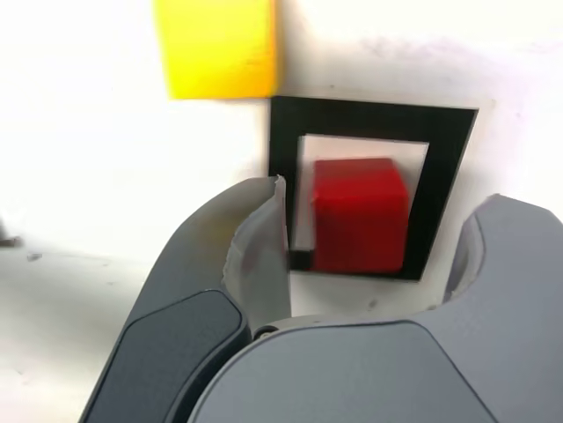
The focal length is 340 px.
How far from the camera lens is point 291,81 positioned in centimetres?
15.8

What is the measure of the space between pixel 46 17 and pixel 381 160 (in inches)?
6.61

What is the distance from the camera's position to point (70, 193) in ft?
0.656

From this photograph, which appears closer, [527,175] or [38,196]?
[527,175]

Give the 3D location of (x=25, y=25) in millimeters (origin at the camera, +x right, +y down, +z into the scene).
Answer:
(-116, -85, 155)

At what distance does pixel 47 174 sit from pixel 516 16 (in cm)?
24.3

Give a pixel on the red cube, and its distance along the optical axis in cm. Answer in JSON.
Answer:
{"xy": [360, 212], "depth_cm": 14.5}

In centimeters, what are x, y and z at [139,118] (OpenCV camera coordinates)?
(-7.1, -4.7, 17.3)

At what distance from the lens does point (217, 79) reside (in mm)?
122

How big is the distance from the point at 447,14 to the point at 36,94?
0.195 m

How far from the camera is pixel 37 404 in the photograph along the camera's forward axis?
32.6 cm

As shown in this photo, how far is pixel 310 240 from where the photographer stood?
7.98 inches

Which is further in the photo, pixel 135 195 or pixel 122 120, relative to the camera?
pixel 135 195

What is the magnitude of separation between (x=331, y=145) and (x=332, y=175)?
2.1 centimetres

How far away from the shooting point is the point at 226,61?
11.9 cm

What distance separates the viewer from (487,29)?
141 millimetres

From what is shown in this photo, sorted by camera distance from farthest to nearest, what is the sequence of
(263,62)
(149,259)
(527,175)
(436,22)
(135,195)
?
(149,259) > (135,195) > (527,175) > (436,22) > (263,62)

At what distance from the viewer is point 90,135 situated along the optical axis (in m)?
0.180
